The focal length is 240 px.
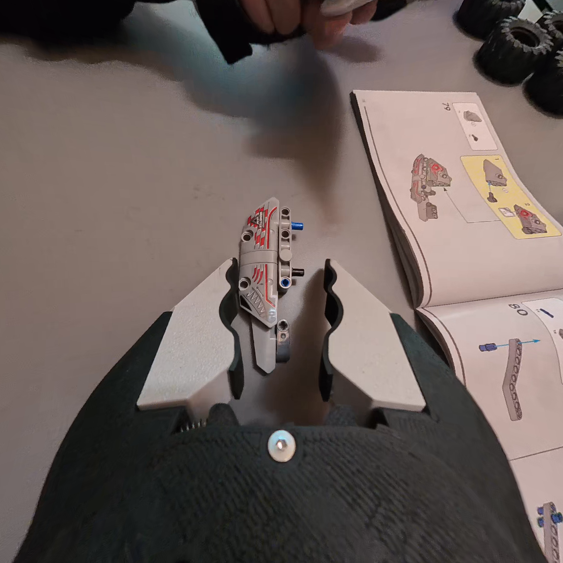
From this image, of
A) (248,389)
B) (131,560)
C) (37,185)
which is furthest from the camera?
(37,185)

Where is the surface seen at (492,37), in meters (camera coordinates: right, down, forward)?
(0.202, -0.232, 0.225)

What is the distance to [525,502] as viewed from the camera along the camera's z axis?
13.4 cm

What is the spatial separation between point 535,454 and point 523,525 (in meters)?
0.151

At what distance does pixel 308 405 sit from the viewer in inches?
5.33

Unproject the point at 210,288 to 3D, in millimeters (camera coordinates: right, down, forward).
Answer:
(-31, 3, 104)

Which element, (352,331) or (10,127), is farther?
(10,127)

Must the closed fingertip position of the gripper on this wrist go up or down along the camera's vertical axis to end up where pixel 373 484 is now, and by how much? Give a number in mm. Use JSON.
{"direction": "down", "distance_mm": 53}

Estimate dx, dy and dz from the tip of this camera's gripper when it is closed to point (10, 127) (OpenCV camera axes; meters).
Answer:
(-0.191, -0.094, 0.014)

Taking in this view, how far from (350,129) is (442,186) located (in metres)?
0.088

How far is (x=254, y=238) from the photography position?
148 millimetres

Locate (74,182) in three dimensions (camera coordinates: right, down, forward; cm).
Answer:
(-14.0, -6.7, 16.0)

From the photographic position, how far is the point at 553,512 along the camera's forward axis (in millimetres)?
131

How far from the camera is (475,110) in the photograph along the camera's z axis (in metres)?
0.219

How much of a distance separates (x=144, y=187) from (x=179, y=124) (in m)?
0.061

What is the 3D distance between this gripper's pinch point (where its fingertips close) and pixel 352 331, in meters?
0.081

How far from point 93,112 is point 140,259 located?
12.7 centimetres

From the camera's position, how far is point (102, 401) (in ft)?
0.201

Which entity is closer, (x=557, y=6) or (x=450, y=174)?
(x=450, y=174)

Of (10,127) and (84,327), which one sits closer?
(84,327)

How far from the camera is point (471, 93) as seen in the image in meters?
0.225

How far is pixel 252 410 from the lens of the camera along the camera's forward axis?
5.19 inches

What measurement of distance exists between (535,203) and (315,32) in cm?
20.7

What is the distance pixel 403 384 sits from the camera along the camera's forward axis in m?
0.066

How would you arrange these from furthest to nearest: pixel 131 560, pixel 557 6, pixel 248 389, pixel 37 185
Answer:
pixel 557 6 > pixel 37 185 > pixel 248 389 > pixel 131 560

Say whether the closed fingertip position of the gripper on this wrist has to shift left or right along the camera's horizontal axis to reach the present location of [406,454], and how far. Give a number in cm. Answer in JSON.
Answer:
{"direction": "right", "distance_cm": 2.6}

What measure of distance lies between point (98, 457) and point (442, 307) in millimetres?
183
